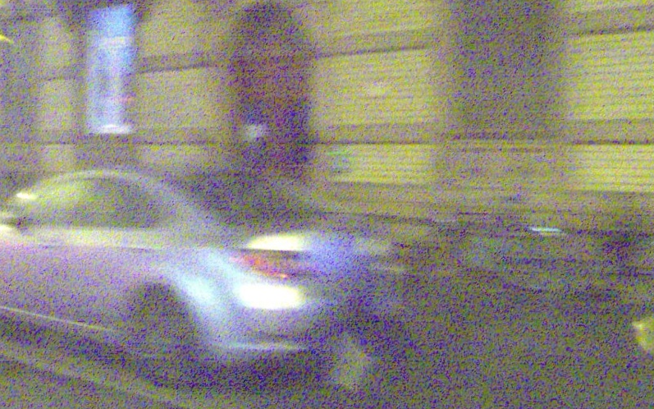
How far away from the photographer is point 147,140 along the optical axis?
12.0 metres

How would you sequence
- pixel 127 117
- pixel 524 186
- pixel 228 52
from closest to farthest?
1. pixel 524 186
2. pixel 228 52
3. pixel 127 117

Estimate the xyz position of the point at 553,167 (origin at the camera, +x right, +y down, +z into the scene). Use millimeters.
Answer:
(2295, -390, 8801)

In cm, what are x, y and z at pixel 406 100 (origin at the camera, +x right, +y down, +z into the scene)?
(90, -118, 965)

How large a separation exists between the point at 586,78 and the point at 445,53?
1.55m

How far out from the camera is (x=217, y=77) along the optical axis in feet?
36.9

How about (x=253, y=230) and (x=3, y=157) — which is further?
(x=3, y=157)

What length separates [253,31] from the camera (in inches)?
456

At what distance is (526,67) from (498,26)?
54 cm

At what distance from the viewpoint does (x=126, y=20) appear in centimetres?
1375

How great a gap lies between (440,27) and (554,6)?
1.21 m

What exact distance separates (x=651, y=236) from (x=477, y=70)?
2475 mm

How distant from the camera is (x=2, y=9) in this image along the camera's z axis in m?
14.0

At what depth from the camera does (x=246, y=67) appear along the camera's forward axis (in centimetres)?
1129

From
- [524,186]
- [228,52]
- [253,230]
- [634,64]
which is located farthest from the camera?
[228,52]

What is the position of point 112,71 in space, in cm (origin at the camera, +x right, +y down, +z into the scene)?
(-367, -219, 1352)

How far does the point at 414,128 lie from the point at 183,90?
12.5 feet

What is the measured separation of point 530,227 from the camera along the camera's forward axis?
856cm

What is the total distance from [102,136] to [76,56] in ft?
4.79

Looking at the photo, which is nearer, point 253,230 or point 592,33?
point 253,230

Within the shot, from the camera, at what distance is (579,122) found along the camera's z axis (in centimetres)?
849

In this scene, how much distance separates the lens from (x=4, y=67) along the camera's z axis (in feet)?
47.6
